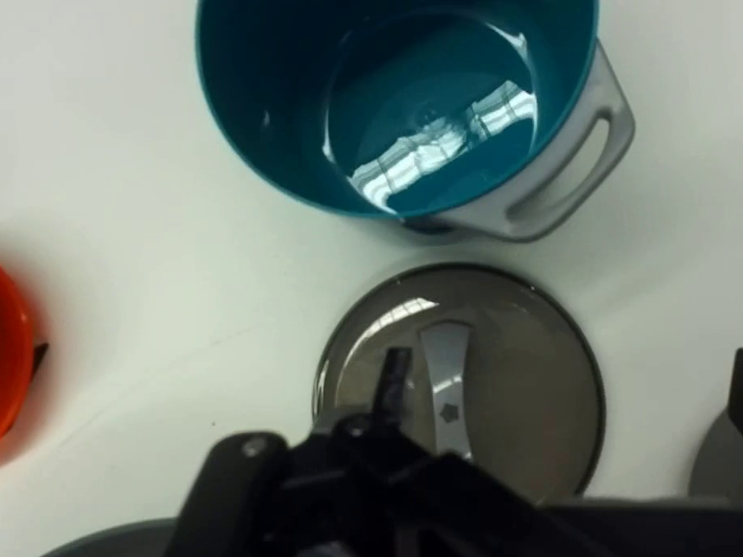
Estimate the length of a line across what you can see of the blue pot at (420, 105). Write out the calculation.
Physical size ~ 11.4 cm
Edges: (215, 121), (635, 121)
Apparent size = 635 - 215 = 420 px
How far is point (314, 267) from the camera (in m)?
0.241
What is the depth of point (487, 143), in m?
0.236
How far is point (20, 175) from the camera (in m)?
0.260
